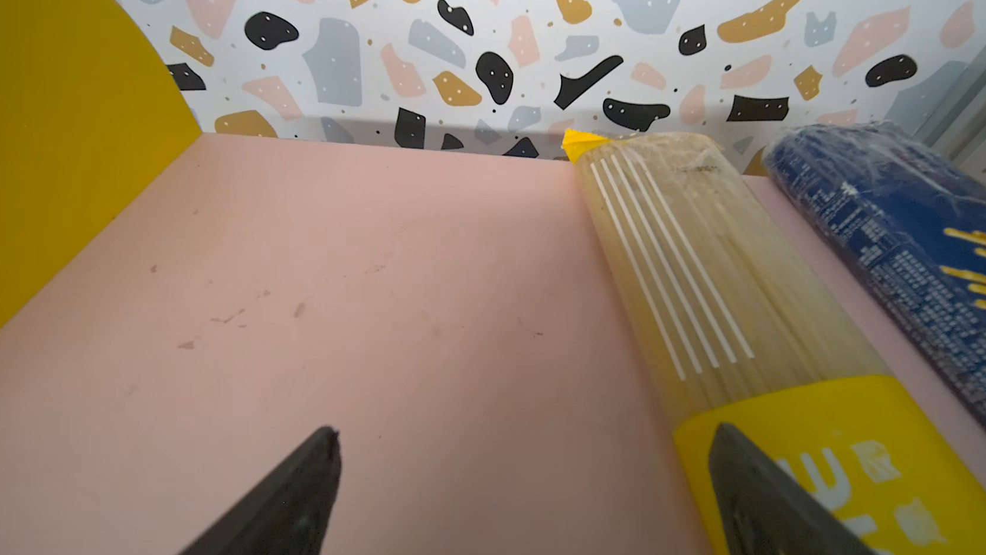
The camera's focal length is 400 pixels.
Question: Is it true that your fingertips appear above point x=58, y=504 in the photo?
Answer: Yes.

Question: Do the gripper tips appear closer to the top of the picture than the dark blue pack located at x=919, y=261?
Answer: No.

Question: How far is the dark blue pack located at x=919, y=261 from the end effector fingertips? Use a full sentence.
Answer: Measured at the fingertips, my distance to the dark blue pack located at x=919, y=261 is 7.0 in.

